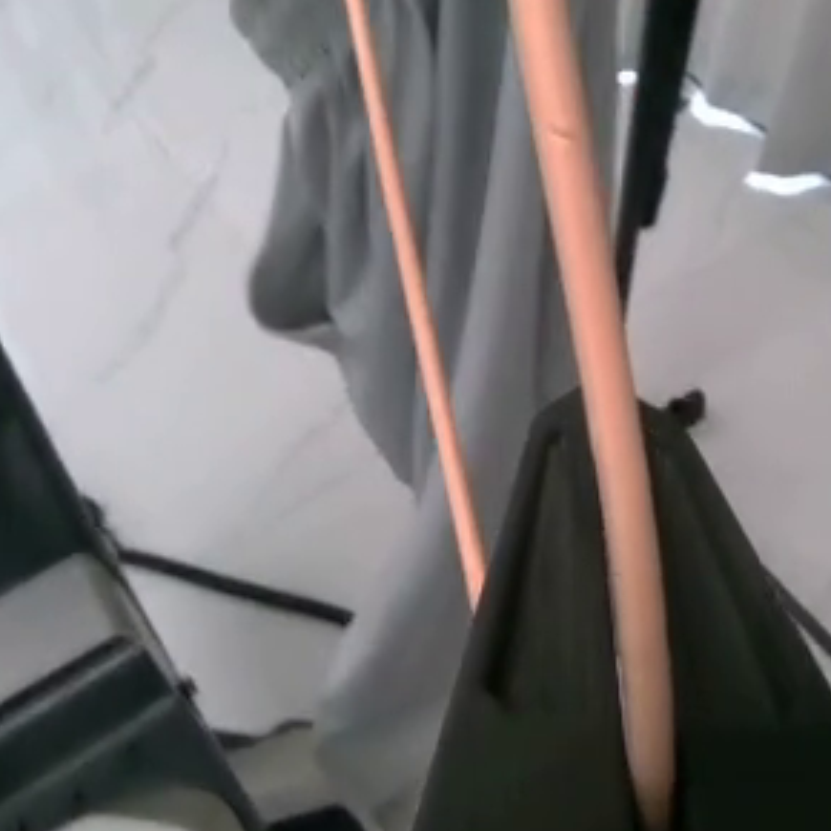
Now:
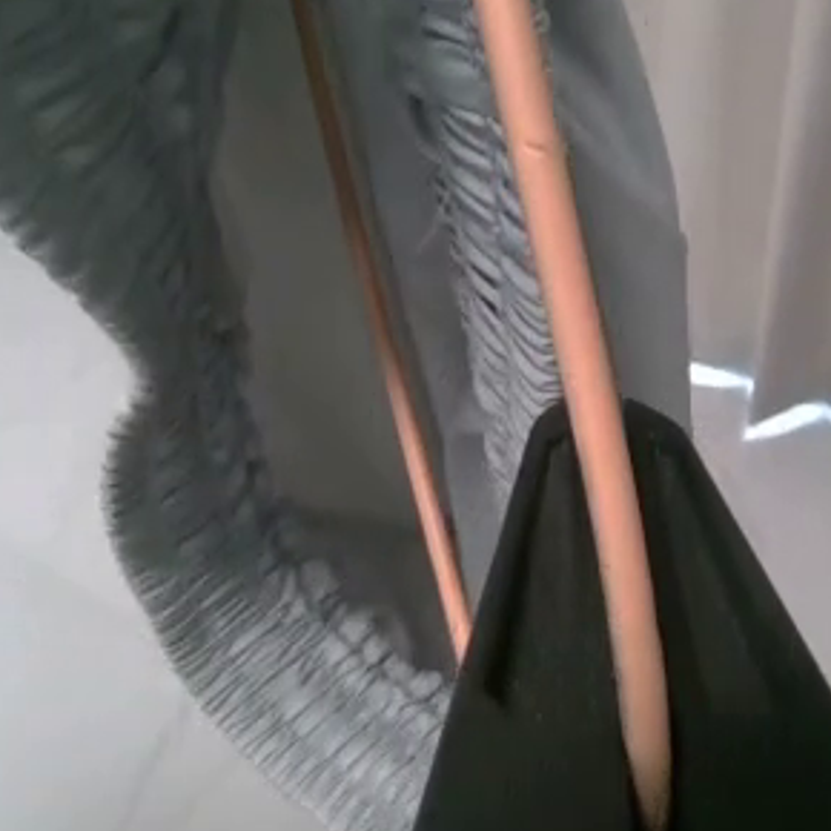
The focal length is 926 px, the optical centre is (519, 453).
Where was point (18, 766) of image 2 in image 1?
[196, 412]
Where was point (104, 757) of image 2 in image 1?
[266, 427]
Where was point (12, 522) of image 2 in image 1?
[232, 205]
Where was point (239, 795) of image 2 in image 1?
[367, 493]
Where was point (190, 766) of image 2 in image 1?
[333, 457]
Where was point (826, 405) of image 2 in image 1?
out of view
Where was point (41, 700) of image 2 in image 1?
[225, 364]
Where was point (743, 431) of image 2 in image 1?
out of view
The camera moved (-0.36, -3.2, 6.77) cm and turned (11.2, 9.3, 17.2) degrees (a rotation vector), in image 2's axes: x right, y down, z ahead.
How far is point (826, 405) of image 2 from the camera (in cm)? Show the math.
Match in image 1: out of view, so can't triangulate
Depth ≈ 152.8 cm
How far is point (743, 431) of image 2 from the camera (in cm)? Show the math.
Match in image 1: out of view, so can't triangulate
Depth ≈ 152.6 cm
